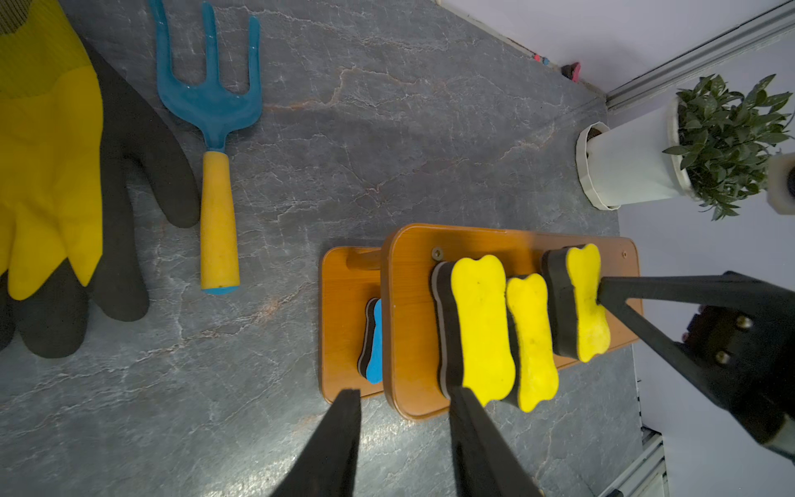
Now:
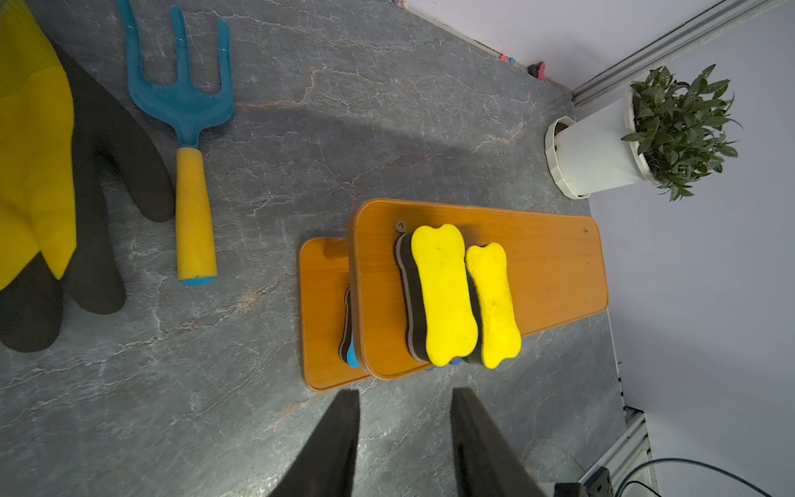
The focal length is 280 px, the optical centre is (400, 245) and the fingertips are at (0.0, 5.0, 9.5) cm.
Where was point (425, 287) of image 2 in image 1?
[464, 326]
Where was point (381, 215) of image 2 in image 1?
[417, 241]
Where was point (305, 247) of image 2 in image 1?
[328, 256]
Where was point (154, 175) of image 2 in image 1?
[180, 179]
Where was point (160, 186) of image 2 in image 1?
[186, 191]
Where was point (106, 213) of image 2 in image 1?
[132, 218]
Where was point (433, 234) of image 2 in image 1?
[474, 267]
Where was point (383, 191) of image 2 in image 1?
[408, 199]
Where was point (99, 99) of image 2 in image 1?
[128, 99]
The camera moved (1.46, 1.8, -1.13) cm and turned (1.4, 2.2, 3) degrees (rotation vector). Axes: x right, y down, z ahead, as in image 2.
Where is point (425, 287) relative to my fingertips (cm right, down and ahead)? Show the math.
Match in image 1: (464, 326)
Lens distortion: small
Without the rotation = (464, 326) rotated by (-1.4, -2.2, -3) degrees = (458, 330)
Disparity in y = 330 - 287 = 43 px
Pixels from centre = 330 - 245 = 85 px
Depth = (focal length · move down - pixels from centre · move ahead) / disparity = (280 · 1.8 - 85 · (-1.13)) / 43 = (504 - (-96.05)) / 43 = 600.05 / 43 = 14.0 cm
Right of the camera = (x - centre x) · depth / focal length = (425 - 400) · 14.0 / 280 = 1.2 cm
Down from the camera = (y - centre y) · depth / focal length = (287 - 245) · 14.0 / 280 = 2.1 cm
From the fingertips = (right, down, depth) - fingertips = (1.2, 2.1, 14.0) - (0.0, 5.0, 9.5) = (1.2, -2.9, 4.5) cm
Between the fingers? no
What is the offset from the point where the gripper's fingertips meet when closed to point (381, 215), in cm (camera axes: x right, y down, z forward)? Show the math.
Match in image 1: (417, 241)
Lens distortion: small
Without the rotation = (417, 241) rotated by (-1.4, -2.2, -3) degrees = (406, 247)
Disparity in y = 247 - 215 = 32 px
Pixels from centre = 247 - 245 = 2 px
Depth = (focal length · move down - pixels from centre · move ahead) / disparity = (280 · 1.8 - 2 · (-1.13)) / 32 = (504 - (-2.26)) / 32 = 506.26 / 32 = 15.8 cm
Right of the camera = (x - centre x) · depth / focal length = (381 - 400) · 15.8 / 280 = -1.1 cm
Down from the camera = (y - centre y) · depth / focal length = (215 - 245) · 15.8 / 280 = -1.7 cm
From the fingertips = (right, down, depth) - fingertips = (-1.1, -1.7, 15.8) - (0.0, 5.0, 9.5) = (-1.1, -6.7, 6.3) cm
Between the fingers? no
